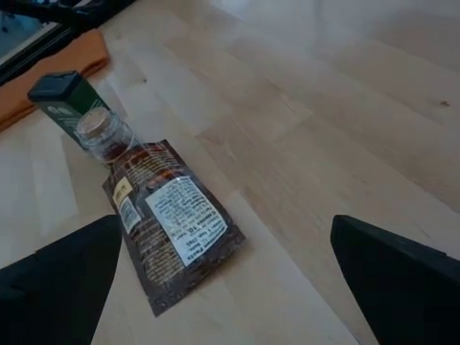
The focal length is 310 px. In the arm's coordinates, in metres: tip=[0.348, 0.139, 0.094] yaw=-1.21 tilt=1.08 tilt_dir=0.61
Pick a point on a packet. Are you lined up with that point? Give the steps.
Packet: at (181, 233)
Spot straight below the gripper: (285, 300)
Offset right in the image ≈ -0.064 m
Offset up in the image ≈ 0.053 m
Image right, in the arm's axes = (cos(yaw), sin(yaw)) = (cos(-1.21), sin(-1.21)) = (0.353, -0.936)
Image up, in the arm's axes = (-sin(yaw), cos(yaw)) = (0.936, 0.353)
Move = offset right × image right + offset up × image up = -0.064 × (0.353, -0.936) + 0.053 × (0.936, 0.353) = (0.027, 0.079) m
Goal = tip + move = (0.348, 0.139) + (0.027, 0.079) = (0.375, 0.218) m
Length of the move = √(0.027² + 0.079²) = 0.083 m
Lined up (within 0.02 m)? 0.083 ≥ 0.02, so no
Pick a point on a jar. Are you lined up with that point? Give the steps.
Jar: at (104, 134)
Spot straight below the gripper: (285, 300)
Offset right in the image ≈ -0.111 m
Offset up in the image ≈ 0.128 m
Image right, in the arm's axes = (cos(yaw), sin(yaw)) = (cos(-1.21), sin(-1.21)) = (0.353, -0.936)
Image up, in the arm's axes = (-sin(yaw), cos(yaw)) = (0.936, 0.353)
Move = offset right × image right + offset up × image up = -0.111 × (0.353, -0.936) + 0.128 × (0.936, 0.353) = (0.081, 0.149) m
Goal = tip + move = (0.348, 0.139) + (0.081, 0.149) = (0.429, 0.288) m
Length of the move = √(0.081² + 0.149²) = 0.170 m
Lined up (within 0.02 m)? 0.170 ≥ 0.02, so no
